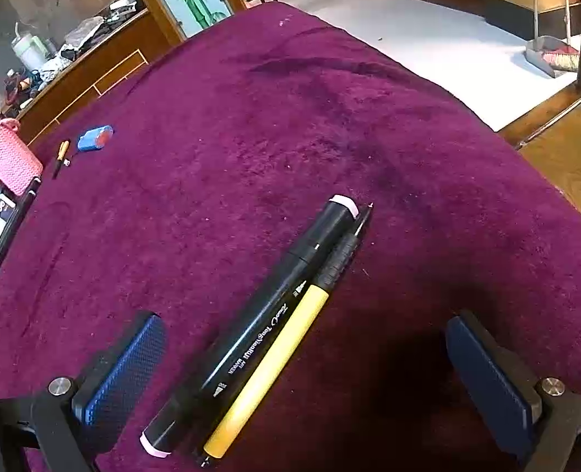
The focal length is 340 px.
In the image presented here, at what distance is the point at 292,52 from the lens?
0.297 meters

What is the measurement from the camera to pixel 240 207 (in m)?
0.201

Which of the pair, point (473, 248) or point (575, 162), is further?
point (575, 162)

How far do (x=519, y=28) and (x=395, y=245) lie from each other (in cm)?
200.8

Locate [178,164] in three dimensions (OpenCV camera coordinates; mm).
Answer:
(-94, -58, 267)

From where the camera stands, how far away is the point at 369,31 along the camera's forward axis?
1.957 metres

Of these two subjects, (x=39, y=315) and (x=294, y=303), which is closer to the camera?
(x=294, y=303)

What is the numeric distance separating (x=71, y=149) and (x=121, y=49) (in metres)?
0.727

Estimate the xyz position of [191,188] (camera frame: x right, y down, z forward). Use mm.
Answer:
(-72, -34, 236)

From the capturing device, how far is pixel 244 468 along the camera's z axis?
4.34 inches

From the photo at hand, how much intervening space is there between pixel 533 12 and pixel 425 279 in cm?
190.4

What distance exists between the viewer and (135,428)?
0.139 m

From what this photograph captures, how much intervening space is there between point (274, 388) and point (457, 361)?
0.071m

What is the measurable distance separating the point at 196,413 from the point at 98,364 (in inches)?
2.35

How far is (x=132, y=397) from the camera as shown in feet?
0.276

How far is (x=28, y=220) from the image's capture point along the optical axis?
37.8 centimetres

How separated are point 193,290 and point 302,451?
0.103 m

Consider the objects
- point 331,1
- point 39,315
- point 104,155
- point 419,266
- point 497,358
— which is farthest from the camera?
point 331,1

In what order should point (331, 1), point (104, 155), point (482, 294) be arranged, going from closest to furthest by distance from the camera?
point (482, 294) → point (104, 155) → point (331, 1)

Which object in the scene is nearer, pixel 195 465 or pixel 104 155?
pixel 195 465

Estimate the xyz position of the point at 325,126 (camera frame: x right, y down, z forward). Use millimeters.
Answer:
(23, -71, 212)

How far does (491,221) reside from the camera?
0.400ft

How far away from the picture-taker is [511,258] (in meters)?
0.110
